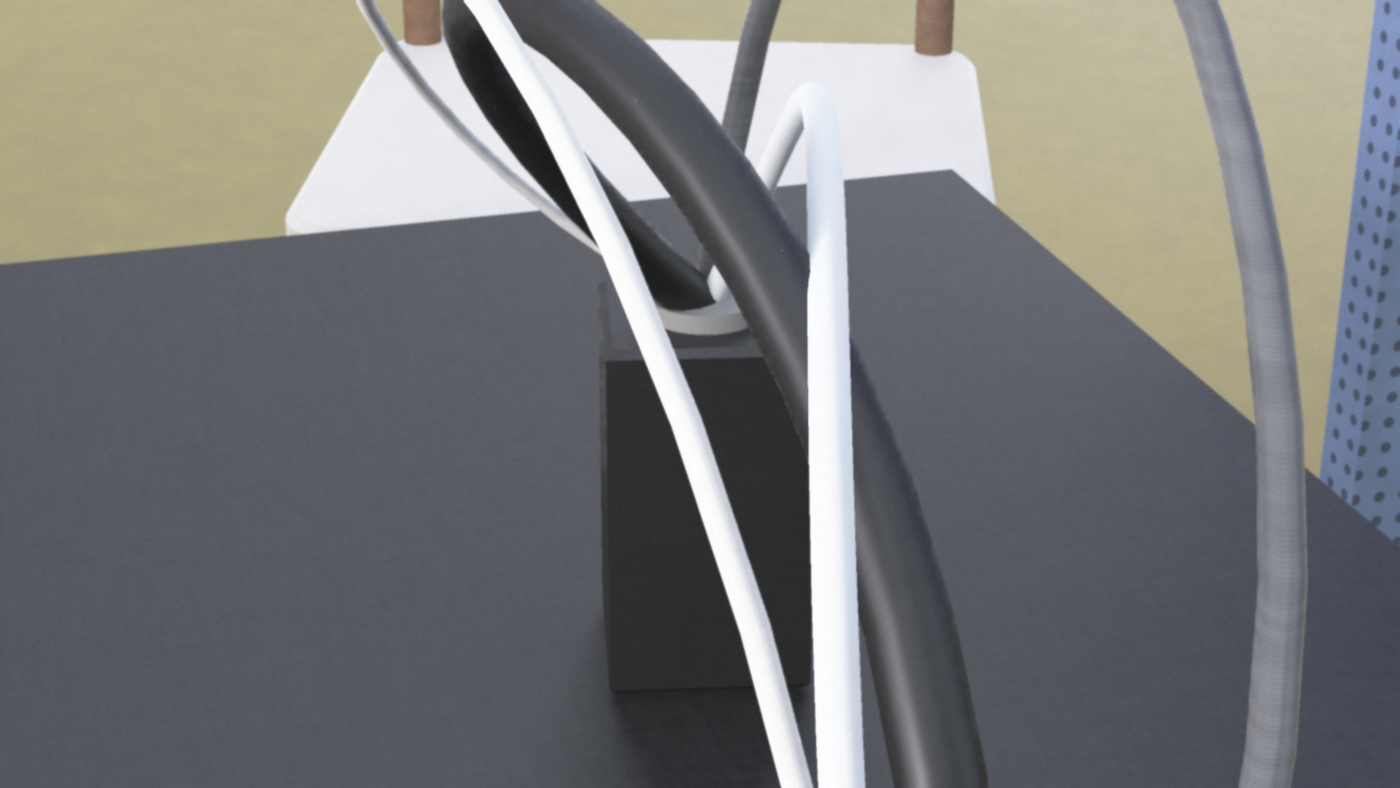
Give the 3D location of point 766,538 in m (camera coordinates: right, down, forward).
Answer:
(0.017, 0.037, 0.653)

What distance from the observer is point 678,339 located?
636 mm

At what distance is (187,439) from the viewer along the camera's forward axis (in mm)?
812

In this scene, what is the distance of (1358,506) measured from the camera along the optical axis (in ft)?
4.47

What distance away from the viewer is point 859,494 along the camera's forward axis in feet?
1.18

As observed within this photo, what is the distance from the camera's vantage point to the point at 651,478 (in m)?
0.64

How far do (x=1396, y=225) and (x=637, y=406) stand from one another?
765mm

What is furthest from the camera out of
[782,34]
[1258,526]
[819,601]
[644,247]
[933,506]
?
[782,34]

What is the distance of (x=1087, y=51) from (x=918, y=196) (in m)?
2.50

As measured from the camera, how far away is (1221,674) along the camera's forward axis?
681 mm

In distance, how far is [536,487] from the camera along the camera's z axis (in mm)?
782

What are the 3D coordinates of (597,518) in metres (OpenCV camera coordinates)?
(-0.031, 0.038, 0.763)

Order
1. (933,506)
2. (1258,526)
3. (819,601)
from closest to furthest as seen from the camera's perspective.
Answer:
(819,601) < (1258,526) < (933,506)

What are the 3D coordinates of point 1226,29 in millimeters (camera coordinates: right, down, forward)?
(92, -64, 442)

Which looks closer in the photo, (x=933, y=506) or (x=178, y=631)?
(x=178, y=631)

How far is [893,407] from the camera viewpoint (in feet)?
2.75

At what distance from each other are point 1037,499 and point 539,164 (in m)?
0.26

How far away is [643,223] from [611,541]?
0.09 m

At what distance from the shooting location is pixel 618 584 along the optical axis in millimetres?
655

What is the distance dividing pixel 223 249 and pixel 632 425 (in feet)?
1.23

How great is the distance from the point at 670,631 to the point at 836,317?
12.06 inches

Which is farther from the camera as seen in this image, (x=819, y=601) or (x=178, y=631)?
(x=178, y=631)
